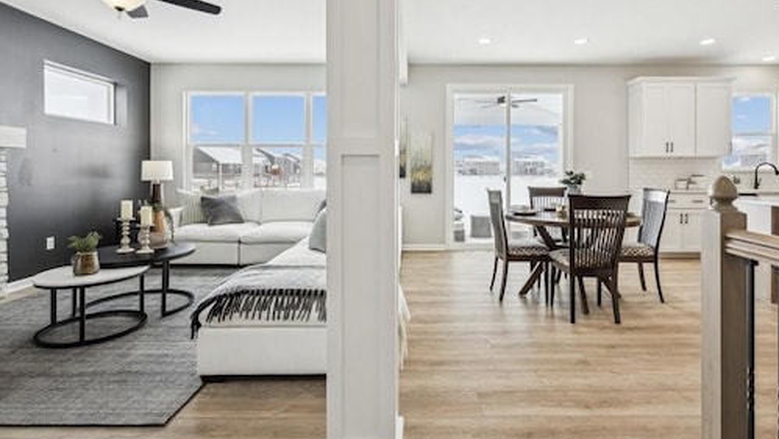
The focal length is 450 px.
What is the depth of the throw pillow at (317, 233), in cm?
371.5
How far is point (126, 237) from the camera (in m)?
3.359
